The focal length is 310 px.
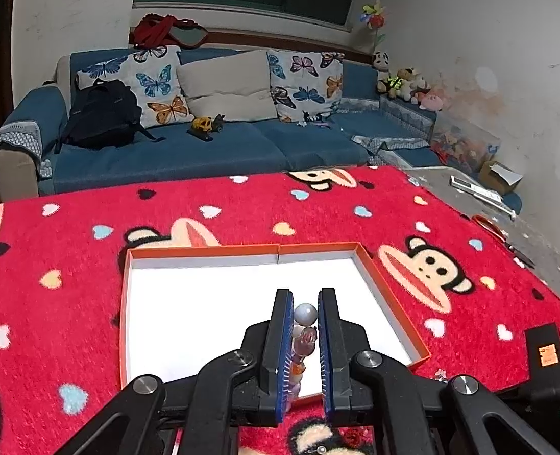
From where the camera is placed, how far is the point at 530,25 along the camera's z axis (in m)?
1.23

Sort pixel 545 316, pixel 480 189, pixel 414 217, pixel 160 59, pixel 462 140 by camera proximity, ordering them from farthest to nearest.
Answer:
pixel 462 140 > pixel 160 59 > pixel 480 189 > pixel 414 217 > pixel 545 316

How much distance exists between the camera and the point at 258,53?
5.592 ft

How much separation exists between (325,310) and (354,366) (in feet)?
0.09

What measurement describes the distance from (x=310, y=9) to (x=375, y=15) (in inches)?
29.05

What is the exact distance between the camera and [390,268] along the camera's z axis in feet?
1.41

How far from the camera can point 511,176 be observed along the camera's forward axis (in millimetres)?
1588

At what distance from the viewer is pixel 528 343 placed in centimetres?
16.1

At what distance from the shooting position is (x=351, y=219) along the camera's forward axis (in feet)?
1.67

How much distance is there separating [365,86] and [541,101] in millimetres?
1360

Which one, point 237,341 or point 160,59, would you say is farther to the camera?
point 160,59

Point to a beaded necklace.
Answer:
[305, 328]

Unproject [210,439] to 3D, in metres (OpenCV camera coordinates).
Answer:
(-0.015, 0.043, 0.053)

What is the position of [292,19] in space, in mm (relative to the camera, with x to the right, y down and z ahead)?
(69, -1808, 2300)

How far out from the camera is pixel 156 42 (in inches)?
58.27

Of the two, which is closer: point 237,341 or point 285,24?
point 237,341

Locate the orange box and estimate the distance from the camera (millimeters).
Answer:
(205, 251), 357 millimeters

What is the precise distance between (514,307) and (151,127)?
1583 millimetres

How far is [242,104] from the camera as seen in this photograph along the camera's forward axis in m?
1.70

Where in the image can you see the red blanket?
(52, 269)
